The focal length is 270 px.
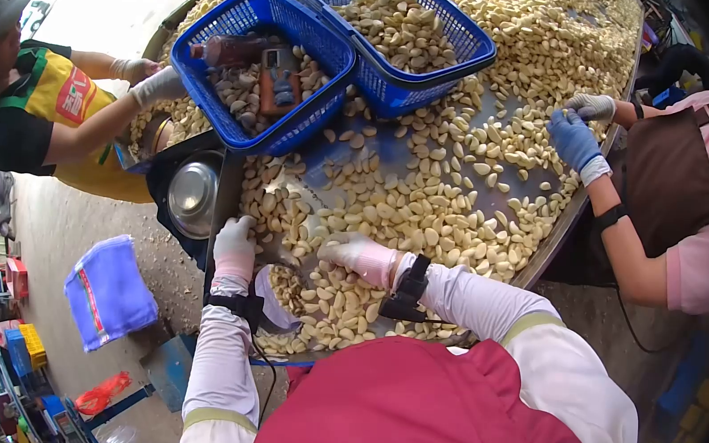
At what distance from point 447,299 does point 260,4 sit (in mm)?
629

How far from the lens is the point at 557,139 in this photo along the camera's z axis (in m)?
0.376

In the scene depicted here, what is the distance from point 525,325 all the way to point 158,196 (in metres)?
0.772

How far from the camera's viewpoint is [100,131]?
434 millimetres

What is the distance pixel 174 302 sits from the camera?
51.17 inches

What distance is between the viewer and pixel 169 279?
1.319m

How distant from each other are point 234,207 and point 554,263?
2.229 feet

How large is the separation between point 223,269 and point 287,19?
1.576 feet

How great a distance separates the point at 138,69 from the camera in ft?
1.551

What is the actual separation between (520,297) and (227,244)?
466 mm

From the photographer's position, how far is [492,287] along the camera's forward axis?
31.8cm

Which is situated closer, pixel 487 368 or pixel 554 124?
pixel 487 368

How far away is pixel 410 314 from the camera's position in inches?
15.36

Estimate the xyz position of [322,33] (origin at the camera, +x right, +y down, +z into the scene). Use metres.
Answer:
(-0.046, -0.299, 0.354)

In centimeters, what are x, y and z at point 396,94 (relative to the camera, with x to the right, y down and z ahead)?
(6.7, -19.7, 38.7)

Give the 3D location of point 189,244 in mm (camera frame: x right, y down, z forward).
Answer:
(-372, 49, 535)

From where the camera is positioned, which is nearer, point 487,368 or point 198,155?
point 487,368

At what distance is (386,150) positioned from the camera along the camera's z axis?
599mm

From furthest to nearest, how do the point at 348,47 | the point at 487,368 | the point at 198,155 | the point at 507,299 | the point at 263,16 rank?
1. the point at 198,155
2. the point at 263,16
3. the point at 348,47
4. the point at 507,299
5. the point at 487,368

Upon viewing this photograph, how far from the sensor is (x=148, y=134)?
0.610 m

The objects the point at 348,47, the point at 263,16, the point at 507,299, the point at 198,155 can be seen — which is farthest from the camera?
the point at 198,155

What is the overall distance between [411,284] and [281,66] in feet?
1.503
